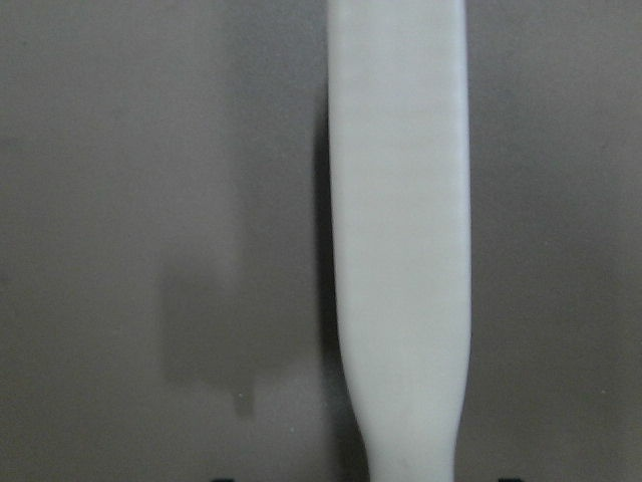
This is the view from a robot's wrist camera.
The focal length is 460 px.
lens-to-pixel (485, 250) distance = 18.8 centimeters
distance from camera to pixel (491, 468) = 19.1 centimeters
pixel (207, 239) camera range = 19.2 centimeters
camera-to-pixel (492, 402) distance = 19.0 centimeters
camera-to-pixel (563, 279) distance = 18.7 centimeters
